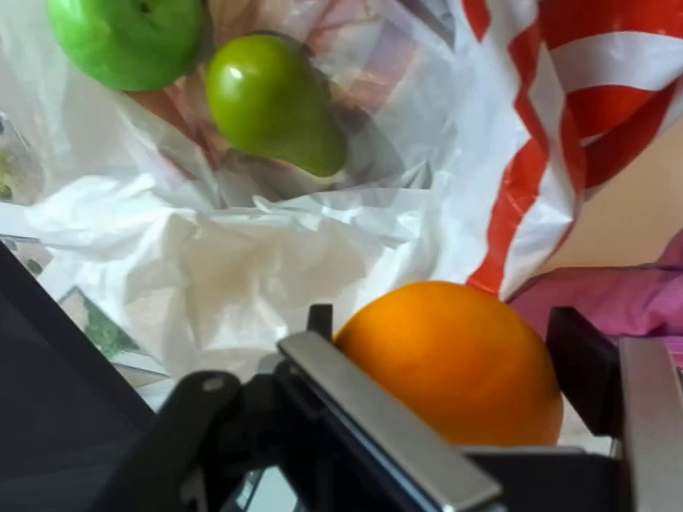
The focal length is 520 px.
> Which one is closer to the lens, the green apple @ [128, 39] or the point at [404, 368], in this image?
the point at [404, 368]
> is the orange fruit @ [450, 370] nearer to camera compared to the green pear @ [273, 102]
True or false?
true
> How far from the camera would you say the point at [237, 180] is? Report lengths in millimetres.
355 mm
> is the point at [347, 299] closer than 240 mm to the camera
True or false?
false
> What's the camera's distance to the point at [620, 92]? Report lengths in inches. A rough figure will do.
9 in
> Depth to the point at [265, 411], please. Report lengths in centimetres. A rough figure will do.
11 cm
